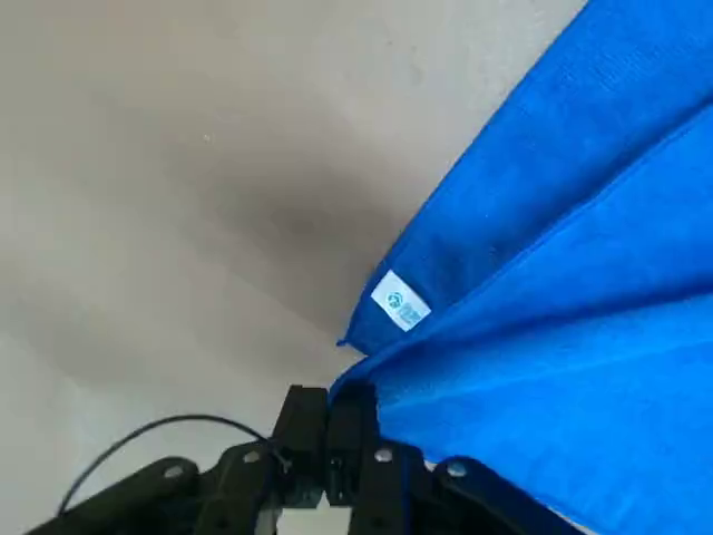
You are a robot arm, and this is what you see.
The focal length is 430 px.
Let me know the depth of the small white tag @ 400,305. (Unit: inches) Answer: 10.3 inches
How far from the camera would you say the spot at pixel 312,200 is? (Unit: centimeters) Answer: 25.3 centimeters
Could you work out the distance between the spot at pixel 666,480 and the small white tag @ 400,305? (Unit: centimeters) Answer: 20.4 centimeters
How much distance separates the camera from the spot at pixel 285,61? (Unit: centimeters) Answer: 23.1 centimeters
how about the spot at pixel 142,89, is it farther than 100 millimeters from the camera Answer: yes
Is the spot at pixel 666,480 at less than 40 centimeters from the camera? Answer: yes
